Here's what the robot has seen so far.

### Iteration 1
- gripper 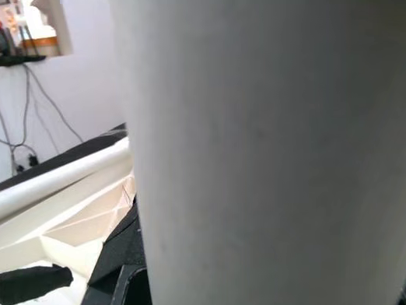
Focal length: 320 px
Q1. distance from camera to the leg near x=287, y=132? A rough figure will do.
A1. 44 millimetres.

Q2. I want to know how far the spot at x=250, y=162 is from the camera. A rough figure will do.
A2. 47 millimetres.

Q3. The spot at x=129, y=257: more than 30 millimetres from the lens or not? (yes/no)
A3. Yes.


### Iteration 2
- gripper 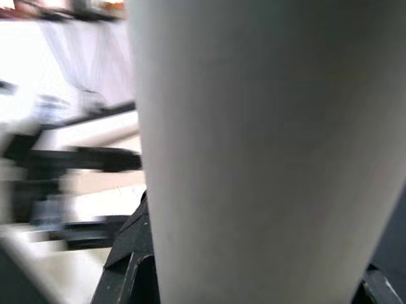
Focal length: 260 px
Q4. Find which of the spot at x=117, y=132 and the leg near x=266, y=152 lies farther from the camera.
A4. The spot at x=117, y=132.

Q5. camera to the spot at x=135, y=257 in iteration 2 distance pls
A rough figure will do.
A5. 63 millimetres.

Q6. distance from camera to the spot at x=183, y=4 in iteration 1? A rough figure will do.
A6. 41 millimetres.

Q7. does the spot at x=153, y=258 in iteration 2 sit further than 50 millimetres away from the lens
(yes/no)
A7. Yes.

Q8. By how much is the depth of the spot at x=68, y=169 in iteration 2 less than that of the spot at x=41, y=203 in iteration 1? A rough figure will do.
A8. 277 millimetres.

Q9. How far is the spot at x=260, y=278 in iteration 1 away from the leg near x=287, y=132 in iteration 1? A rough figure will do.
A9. 27 millimetres.

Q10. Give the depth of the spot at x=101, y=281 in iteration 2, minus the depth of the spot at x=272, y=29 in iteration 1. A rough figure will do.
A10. 21 millimetres.

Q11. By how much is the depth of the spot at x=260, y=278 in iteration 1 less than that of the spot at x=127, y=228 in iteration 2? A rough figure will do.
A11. 20 millimetres.

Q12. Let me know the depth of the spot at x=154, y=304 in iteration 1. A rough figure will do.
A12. 67 millimetres.

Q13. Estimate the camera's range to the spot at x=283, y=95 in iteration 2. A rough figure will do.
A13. 39 millimetres.

